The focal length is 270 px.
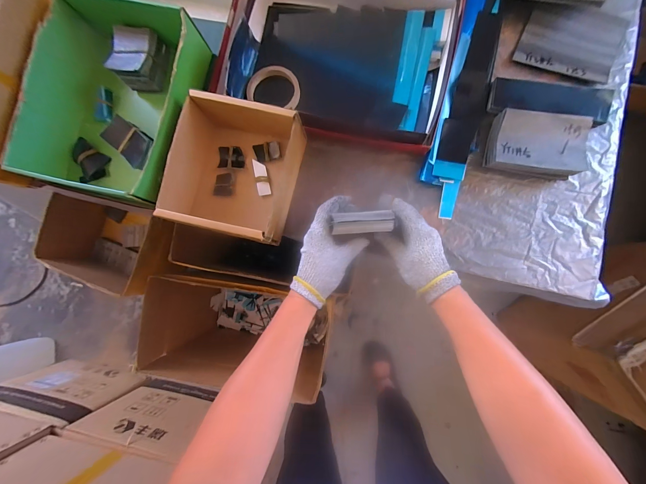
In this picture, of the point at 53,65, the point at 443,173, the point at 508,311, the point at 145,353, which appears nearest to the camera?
the point at 443,173

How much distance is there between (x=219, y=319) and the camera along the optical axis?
117.5 cm

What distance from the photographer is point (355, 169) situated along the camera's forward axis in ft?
1.574

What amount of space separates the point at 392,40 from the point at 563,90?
11.31 inches

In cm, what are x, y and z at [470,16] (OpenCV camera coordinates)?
(25.2, -38.3, 46.4)

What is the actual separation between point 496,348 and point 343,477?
1.152 metres

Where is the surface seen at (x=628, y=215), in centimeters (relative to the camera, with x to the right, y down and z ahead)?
(138.7, -12.2, 123.9)

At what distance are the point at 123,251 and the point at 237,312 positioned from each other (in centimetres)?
47.9

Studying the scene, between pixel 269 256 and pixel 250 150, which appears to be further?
pixel 269 256

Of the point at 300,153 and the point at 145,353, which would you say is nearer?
the point at 300,153

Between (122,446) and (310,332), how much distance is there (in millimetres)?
679

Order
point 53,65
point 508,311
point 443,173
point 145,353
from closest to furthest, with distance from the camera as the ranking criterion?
point 443,173, point 53,65, point 145,353, point 508,311

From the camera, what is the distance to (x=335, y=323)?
121.4cm

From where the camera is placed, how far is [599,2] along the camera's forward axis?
0.417 meters

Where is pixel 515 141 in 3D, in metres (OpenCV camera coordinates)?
(0.301, -0.156, 0.426)

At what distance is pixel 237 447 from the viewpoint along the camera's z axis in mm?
282

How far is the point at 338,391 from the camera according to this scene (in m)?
1.212

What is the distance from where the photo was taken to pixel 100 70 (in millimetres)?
543

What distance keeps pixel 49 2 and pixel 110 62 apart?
0.555 feet

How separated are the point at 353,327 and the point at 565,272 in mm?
890

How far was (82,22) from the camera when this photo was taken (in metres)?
0.504

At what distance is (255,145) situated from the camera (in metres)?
0.490
